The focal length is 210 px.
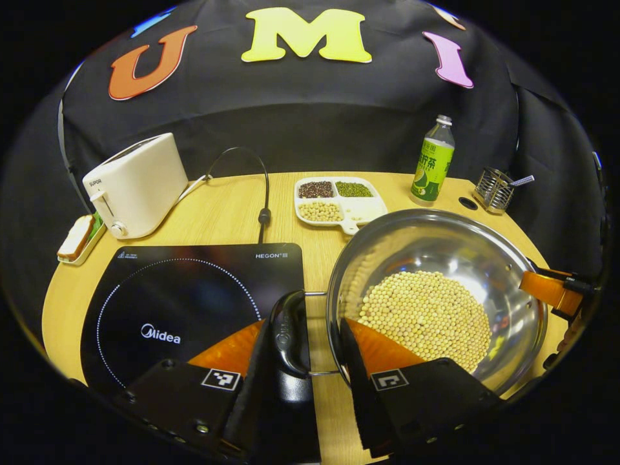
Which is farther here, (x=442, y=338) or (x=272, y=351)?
(x=442, y=338)

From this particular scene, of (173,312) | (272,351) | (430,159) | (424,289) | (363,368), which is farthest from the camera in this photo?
(430,159)

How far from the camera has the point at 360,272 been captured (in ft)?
0.64

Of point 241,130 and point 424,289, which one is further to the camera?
point 241,130

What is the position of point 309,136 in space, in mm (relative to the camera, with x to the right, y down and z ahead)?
(-1, -285, 489)

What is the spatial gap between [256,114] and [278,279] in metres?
0.47

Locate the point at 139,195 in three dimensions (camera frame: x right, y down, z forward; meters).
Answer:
(-0.277, -0.070, 0.247)

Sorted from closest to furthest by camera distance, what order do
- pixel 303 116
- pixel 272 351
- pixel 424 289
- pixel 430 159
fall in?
1. pixel 272 351
2. pixel 424 289
3. pixel 430 159
4. pixel 303 116

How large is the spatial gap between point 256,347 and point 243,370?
0.02m

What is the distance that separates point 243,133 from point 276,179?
0.592ft

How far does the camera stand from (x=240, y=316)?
0.16 meters

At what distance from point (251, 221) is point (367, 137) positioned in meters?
0.40

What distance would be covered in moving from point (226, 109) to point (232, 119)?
40mm

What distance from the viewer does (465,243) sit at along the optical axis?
206mm

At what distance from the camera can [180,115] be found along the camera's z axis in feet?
1.28

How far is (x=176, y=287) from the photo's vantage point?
0.563 feet

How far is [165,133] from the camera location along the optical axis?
0.42m

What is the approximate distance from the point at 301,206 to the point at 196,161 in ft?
1.29

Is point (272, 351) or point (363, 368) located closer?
point (363, 368)

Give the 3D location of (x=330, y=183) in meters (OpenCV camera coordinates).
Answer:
(0.040, -0.110, 0.391)

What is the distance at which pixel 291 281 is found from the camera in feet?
0.62

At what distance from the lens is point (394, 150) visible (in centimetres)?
49.6

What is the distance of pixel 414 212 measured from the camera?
0.697 feet
